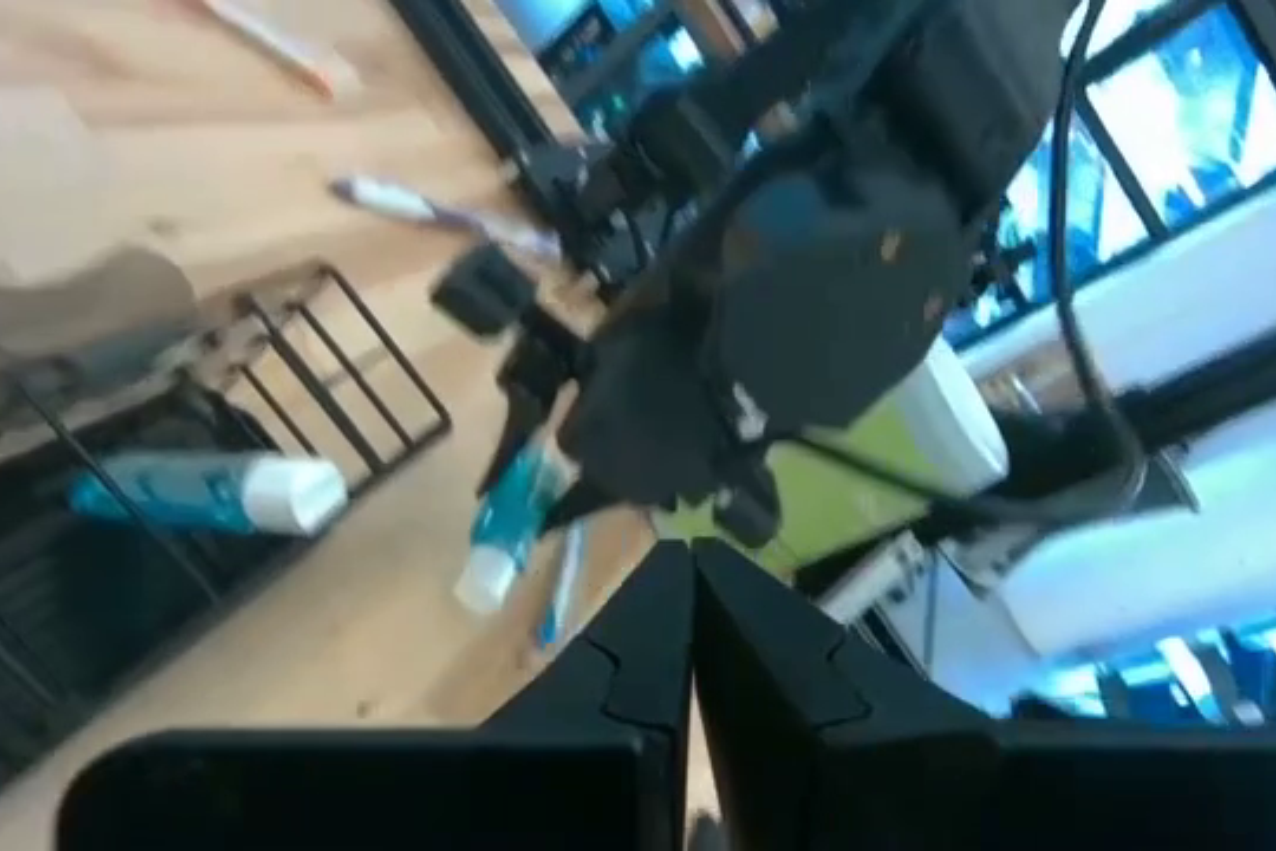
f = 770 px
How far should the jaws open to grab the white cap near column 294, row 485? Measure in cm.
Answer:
3.0 cm.
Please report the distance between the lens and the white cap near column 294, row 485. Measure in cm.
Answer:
22.6 cm.
